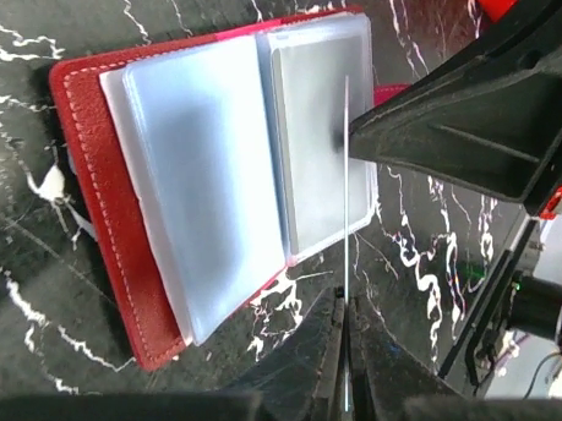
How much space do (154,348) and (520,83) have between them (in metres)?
0.168

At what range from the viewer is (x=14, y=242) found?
0.516ft

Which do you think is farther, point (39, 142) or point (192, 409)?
point (39, 142)

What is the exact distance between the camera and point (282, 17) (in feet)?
0.718

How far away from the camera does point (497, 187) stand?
0.225 m

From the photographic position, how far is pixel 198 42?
0.596 feet

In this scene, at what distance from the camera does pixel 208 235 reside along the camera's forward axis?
0.627 ft

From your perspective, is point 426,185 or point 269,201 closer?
point 269,201

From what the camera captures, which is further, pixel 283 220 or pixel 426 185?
pixel 426 185

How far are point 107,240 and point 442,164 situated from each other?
14.1 cm

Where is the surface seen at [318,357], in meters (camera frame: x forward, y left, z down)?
(0.091, -0.007, 0.026)

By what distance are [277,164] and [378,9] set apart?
0.371 feet

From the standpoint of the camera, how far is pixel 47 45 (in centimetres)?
15.4

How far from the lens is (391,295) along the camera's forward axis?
34.3 centimetres

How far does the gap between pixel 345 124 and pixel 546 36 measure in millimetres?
89

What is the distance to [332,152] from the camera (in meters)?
0.234

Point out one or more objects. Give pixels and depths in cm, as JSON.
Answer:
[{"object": "holder", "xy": [88, 169], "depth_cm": 15.9}]

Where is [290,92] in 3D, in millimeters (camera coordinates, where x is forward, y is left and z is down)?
(208, -4, -45)
